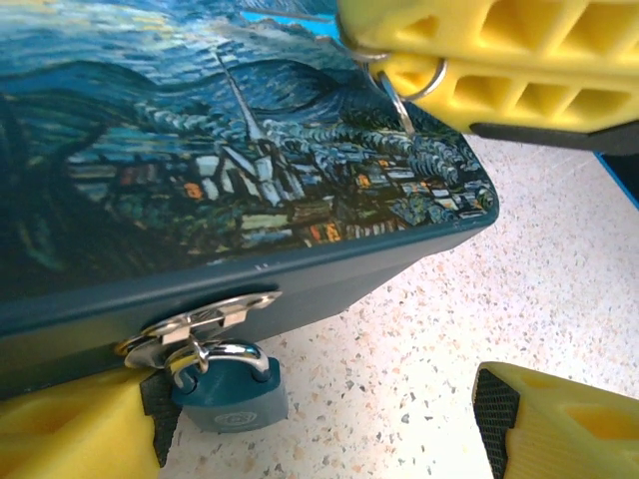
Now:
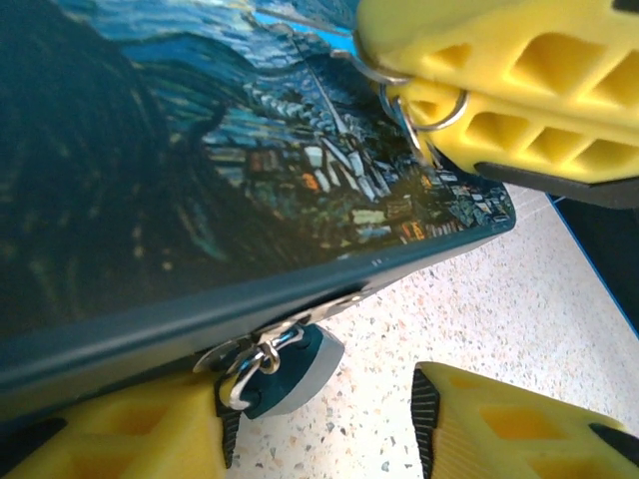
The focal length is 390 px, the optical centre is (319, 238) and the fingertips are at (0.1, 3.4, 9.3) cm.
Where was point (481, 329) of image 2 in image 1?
[508, 291]
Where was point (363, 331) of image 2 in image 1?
[381, 299]
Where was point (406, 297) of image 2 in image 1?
[425, 265]
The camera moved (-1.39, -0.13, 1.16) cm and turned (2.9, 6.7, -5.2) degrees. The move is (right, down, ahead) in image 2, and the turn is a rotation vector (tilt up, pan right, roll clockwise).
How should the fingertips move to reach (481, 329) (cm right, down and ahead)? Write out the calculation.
In image 1: (508, 291)
Lens distortion: small
With the camera's turn undone = (508, 291) rotated by (-2.9, -6.7, 5.2) degrees = (450, 323)
Shift in x = 450 - 481 = -31 px
Pixels from centre = 450 - 319 = 131 px
Depth = (focal length × move right - pixels from centre × move ahead) / shift = (390 × (-1.39) - 131 × 1.16) / (-31) = (-542.1 - 151.96) / (-31) = -694.06 / (-31) = 22.4 cm
Right of the camera = (x - centre x) × depth / focal length = (481 - 319) × 22.4 / 390 = 9.3 cm
Down from the camera = (y - centre y) × depth / focal length = (329 - 238) × 22.4 / 390 = 5.2 cm
From the fingertips = (right, down, depth) - fingertips = (9.3, 5.2, 22.4) - (0.1, 3.4, 9.3) = (9.2, 1.8, 13.1) cm
If I closed now, would that point be between the fingertips? no
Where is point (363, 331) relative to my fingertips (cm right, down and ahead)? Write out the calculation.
In image 1: (381, 299)
Lens distortion: small
With the camera's turn undone = (381, 299) rotated by (-2.9, -6.7, 5.2) degrees = (329, 322)
Shift in x = 329 - 363 = -34 px
Pixels from centre = 329 - 319 = 10 px
Depth = (focal length × move right - pixels from centre × move ahead) / shift = (390 × (-1.39) - 10 × 1.16) / (-34) = (-542.1 - 11.6) / (-34) = -553.7 / (-34) = 16.3 cm
Right of the camera = (x - centre x) × depth / focal length = (363 - 319) × 16.3 / 390 = 1.8 cm
Down from the camera = (y - centre y) × depth / focal length = (331 - 238) × 16.3 / 390 = 3.9 cm
From the fingertips = (right, down, depth) - fingertips = (1.8, 3.9, 16.3) - (0.1, 3.4, 9.3) = (1.7, 0.5, 7.0) cm
If I closed now, would that point be between the fingertips? no
